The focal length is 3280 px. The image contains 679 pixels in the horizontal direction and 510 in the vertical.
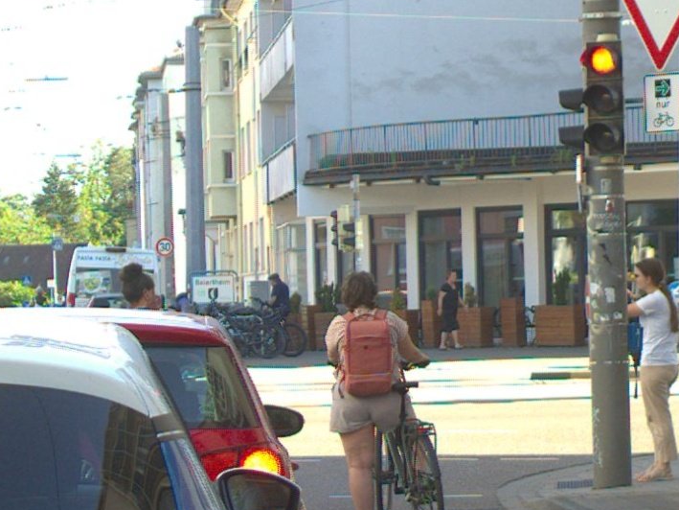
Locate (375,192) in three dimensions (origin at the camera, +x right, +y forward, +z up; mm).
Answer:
(827, 74231, 1416)

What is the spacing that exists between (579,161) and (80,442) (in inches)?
2392

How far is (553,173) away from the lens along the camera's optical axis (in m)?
70.4

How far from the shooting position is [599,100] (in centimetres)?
7437

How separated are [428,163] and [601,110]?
21.3 feet

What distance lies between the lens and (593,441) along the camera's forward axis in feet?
99.7

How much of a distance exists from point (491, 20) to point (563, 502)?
5203 cm

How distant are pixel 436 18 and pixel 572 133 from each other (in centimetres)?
400

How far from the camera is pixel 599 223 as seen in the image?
7020 cm

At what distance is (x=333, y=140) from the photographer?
2920 inches

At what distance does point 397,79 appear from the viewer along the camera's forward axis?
74010 millimetres

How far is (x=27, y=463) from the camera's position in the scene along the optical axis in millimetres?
5744

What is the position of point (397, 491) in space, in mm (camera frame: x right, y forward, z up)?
(365, 20366, -1456)

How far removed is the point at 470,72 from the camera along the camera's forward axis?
74143 mm

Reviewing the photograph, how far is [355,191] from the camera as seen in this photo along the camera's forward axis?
7417cm

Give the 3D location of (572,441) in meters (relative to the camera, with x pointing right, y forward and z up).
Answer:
(2.17, 30.48, -1.72)

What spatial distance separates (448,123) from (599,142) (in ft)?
11.4

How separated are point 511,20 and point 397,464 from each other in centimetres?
5435
